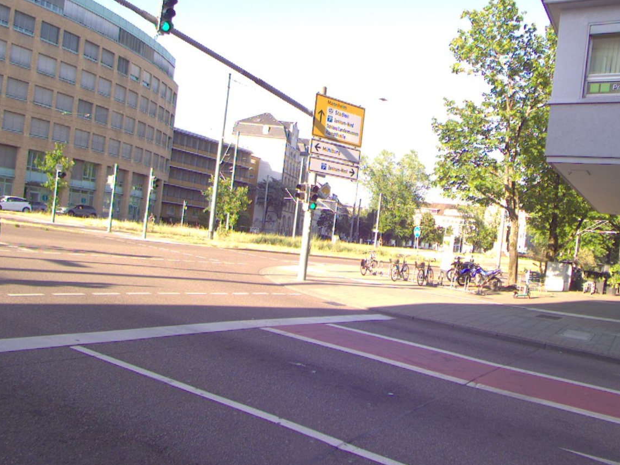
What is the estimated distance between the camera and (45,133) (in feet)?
215

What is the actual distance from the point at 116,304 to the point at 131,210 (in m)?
75.7

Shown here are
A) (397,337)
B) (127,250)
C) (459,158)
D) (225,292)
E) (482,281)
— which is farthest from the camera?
(459,158)

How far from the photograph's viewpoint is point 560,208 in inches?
1418

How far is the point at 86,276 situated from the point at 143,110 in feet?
240

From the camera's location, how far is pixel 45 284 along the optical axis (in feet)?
33.1

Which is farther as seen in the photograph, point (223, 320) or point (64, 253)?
point (64, 253)

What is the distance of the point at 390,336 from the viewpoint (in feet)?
31.4

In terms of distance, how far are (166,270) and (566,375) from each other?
11.0m

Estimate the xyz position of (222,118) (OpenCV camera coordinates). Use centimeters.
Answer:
(-612, -769, 3877)

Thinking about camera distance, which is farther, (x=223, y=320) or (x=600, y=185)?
(x=600, y=185)

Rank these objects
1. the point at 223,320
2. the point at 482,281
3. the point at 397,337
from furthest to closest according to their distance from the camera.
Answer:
the point at 482,281 → the point at 397,337 → the point at 223,320

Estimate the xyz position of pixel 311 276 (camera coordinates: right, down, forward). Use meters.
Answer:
(0.10, 1.64, 20.95)

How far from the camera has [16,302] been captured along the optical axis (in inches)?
319

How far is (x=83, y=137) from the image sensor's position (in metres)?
69.8

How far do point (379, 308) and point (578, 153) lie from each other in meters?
6.24

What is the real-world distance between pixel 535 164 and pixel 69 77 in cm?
5712

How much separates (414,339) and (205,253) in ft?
54.9

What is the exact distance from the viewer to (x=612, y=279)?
33279mm

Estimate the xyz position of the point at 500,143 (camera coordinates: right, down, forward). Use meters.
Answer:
(9.20, -4.11, 25.55)

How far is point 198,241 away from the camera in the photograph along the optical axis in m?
33.2

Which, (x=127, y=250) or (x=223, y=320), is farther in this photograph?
(x=127, y=250)

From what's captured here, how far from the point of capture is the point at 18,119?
6281 centimetres
